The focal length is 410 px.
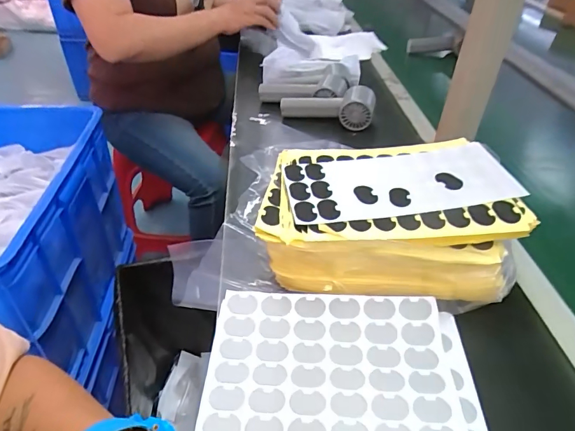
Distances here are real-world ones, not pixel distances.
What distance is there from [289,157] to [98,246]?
550mm

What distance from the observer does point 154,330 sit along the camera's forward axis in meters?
0.951

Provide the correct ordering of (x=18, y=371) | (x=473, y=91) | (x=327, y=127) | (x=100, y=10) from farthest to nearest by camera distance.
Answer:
(x=100, y=10) > (x=327, y=127) > (x=473, y=91) > (x=18, y=371)

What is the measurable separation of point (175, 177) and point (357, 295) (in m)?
0.779

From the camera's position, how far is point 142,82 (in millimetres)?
1110

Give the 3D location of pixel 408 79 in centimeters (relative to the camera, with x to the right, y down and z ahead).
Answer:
(32.9, -36.9, 110.5)

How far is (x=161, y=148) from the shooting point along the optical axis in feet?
3.449

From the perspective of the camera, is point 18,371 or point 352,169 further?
point 352,169

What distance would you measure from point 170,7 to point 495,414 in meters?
1.025

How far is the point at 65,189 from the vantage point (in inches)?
27.19

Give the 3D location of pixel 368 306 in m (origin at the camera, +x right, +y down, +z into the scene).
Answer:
(0.076, 0.085, 0.383)

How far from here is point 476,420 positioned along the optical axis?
1.030 ft

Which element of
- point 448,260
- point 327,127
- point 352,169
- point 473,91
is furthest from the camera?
point 327,127

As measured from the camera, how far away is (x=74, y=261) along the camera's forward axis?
74.5cm

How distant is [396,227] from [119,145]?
3.053ft

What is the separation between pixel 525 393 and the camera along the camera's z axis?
330 mm

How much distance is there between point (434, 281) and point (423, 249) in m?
0.039

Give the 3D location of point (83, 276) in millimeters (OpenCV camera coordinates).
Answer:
(-386, 115, 784)

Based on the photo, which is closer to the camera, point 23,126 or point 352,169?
point 352,169

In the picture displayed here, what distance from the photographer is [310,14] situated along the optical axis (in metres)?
1.204

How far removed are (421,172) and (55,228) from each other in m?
0.585

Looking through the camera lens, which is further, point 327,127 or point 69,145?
point 69,145

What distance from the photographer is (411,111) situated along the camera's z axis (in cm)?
79.6
